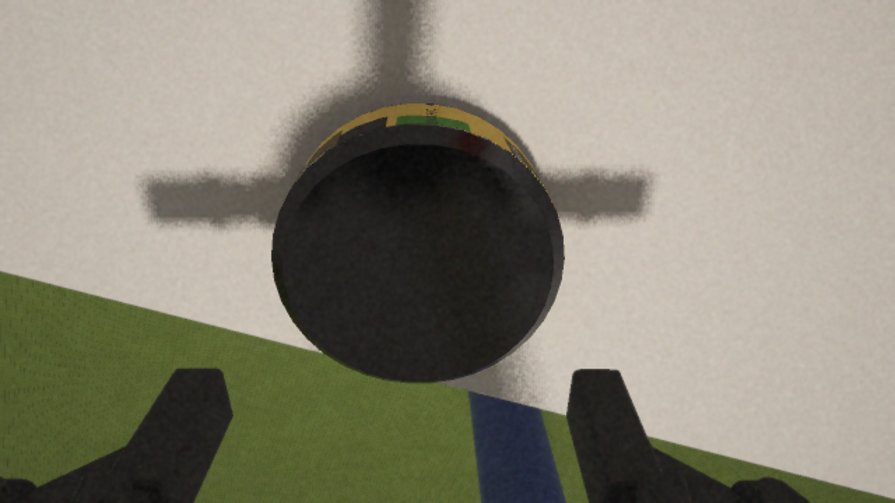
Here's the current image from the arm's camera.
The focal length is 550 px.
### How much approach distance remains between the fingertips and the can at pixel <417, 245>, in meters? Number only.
0.055

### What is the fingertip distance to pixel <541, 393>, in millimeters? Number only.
132

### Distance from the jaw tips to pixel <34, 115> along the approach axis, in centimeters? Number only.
8.7

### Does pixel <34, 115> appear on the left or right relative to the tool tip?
left

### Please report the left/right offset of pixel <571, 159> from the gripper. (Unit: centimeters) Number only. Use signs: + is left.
-5.0

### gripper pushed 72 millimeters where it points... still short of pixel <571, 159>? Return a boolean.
True

